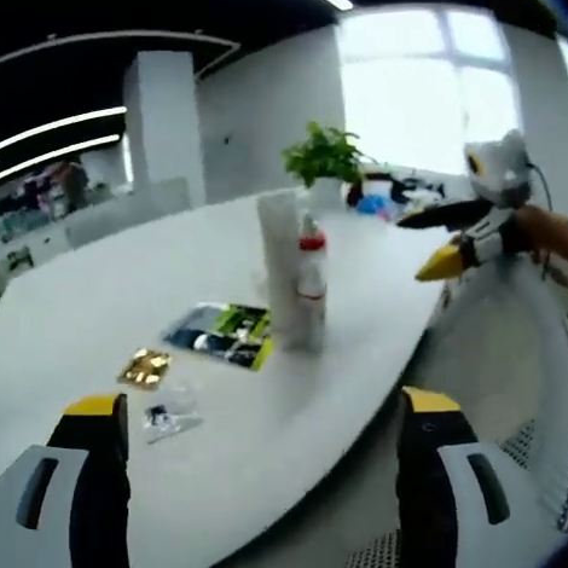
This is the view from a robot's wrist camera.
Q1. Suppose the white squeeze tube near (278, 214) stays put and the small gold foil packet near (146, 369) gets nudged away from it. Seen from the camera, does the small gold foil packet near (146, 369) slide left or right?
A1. left

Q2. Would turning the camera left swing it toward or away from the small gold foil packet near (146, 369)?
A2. toward

